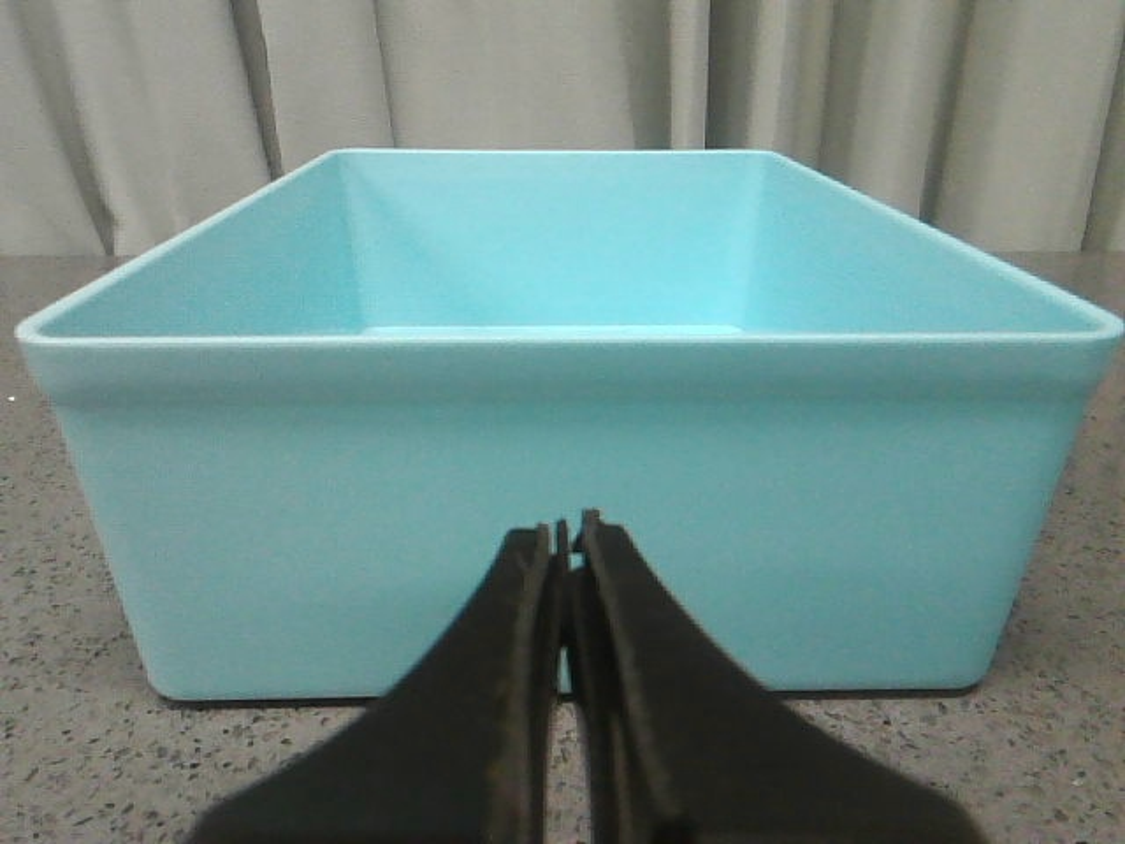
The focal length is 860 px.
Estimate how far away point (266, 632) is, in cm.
21.2
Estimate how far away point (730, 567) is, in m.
0.207
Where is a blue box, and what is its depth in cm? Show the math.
Pixel: (408, 356)
Endpoints: (63, 428), (1081, 413)
Size in pixels = sqrt((1081 - 63)**2 + (428 - 413)**2) = 1018 px
Actual size ~ 22.2 cm
Depth = focal length * actual size / size in pixels = 860 * 22.2 / 1018 = 18.8 cm
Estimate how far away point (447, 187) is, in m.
0.470
